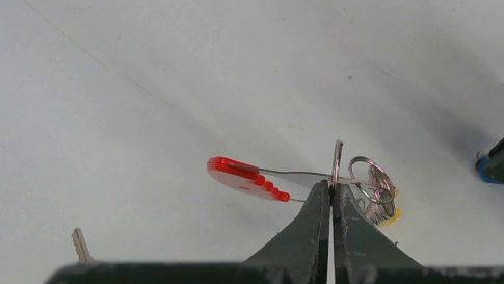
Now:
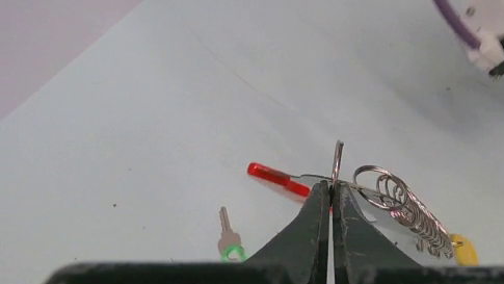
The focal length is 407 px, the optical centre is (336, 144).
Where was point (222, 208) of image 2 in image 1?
[76, 230]
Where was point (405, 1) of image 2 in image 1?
out of view
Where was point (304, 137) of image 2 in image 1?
[181, 135]
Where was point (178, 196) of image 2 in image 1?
[5, 217]
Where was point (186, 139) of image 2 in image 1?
[9, 137]
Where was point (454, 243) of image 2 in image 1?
hidden
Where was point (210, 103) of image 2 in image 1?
[42, 86]
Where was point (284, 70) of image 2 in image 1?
[146, 44]
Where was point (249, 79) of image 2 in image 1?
[98, 54]
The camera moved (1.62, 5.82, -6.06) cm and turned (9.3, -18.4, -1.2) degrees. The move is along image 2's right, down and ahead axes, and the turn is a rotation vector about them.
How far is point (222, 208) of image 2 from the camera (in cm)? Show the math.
Match in image 1: (76, 230)
Lens distortion: small
Corrected for the turn = (76, 230) rotated by (-9.3, 18.4, 1.2) degrees = (224, 282)
Parallax in y = 282 - 208 = 74 px
Pixels from centre = 282 - 144 = 138 px
Depth = (focal length * move down - pixels from centre * move ahead) / parallax = (407 * 5.82 - 138 * (-6.06)) / 74 = (2368.74 - (-836.28)) / 74 = 3205.02 / 74 = 43.3 cm
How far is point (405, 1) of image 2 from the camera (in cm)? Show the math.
Match in image 1: out of view, so can't triangulate
Depth ~ 48.2 cm
